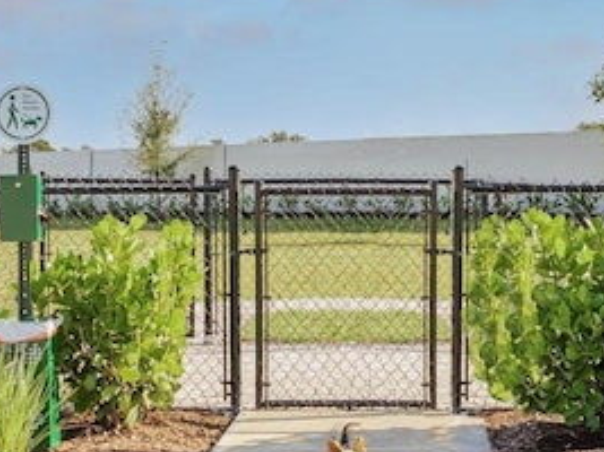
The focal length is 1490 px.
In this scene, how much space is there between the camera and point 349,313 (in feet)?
58.8

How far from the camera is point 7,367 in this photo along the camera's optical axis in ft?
26.3

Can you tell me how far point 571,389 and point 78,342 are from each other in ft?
9.78

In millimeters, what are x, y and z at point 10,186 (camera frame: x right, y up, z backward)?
(-1743, 238, -8841)

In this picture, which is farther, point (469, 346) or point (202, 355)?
point (202, 355)

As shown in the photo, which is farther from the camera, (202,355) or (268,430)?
(202,355)

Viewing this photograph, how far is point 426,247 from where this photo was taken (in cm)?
1058

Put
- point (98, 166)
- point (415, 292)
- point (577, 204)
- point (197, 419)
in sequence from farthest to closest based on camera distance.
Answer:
point (98, 166), point (415, 292), point (577, 204), point (197, 419)

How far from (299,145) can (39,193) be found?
127 ft

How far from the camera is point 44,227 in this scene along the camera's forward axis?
947 cm

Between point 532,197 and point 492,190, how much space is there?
2.37m

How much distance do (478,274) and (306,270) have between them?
631 inches

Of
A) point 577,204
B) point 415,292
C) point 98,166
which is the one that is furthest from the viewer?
point 98,166

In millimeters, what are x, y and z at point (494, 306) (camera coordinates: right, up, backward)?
(1214, -511, -9573)

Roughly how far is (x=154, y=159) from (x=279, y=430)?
1372 inches

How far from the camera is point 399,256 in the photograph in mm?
29593

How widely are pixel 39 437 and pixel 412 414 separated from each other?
271cm

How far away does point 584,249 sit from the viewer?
8.70 metres

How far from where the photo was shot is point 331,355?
13.9m

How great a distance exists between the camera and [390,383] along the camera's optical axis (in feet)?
40.7

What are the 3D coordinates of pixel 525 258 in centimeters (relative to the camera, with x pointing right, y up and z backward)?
(135, -20, -918)

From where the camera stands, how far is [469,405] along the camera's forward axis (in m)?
10.7

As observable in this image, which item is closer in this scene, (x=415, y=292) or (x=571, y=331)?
(x=571, y=331)
